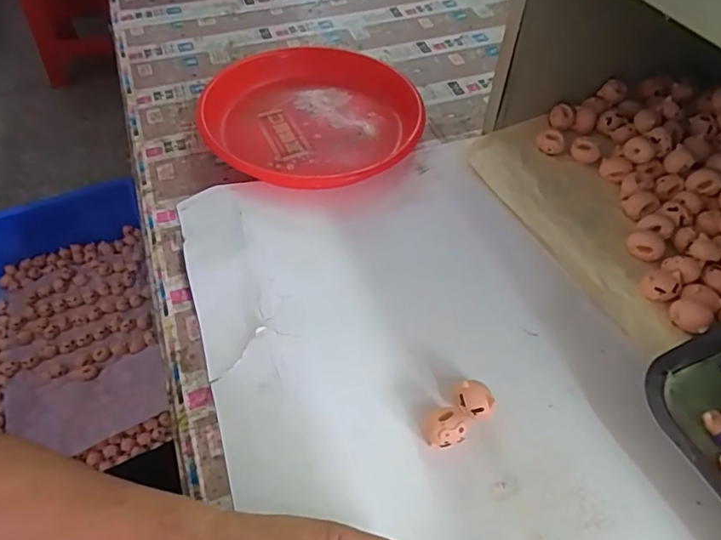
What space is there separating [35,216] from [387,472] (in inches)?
41.63

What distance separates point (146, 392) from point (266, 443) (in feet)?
2.361

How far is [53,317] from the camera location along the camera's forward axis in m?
1.055

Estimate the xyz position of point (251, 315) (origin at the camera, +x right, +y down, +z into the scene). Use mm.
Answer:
(-88, 36, 427)

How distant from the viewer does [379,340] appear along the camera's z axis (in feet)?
1.391

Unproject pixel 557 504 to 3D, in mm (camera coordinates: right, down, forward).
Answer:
(131, 156, 359)

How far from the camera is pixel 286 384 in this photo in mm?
401

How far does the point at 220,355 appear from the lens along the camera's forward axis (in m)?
0.413

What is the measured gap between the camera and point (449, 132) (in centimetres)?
59.2

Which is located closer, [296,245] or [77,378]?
[296,245]

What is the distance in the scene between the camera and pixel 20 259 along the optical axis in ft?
3.749

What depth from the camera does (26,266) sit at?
3.740 ft

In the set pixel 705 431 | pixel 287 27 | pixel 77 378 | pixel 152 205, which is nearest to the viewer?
pixel 705 431

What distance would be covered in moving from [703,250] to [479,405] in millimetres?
238

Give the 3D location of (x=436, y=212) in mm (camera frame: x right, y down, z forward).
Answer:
(73, -56, 503)

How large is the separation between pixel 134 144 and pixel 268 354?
310 mm

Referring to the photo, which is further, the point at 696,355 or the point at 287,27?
the point at 287,27

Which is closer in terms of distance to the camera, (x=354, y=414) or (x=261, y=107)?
(x=354, y=414)

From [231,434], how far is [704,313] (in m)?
0.374

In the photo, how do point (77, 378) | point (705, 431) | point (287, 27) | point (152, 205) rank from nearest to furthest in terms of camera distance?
point (705, 431)
point (152, 205)
point (287, 27)
point (77, 378)

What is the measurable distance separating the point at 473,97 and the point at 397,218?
226 mm

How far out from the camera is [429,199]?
20.40 inches

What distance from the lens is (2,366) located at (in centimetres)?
99.2
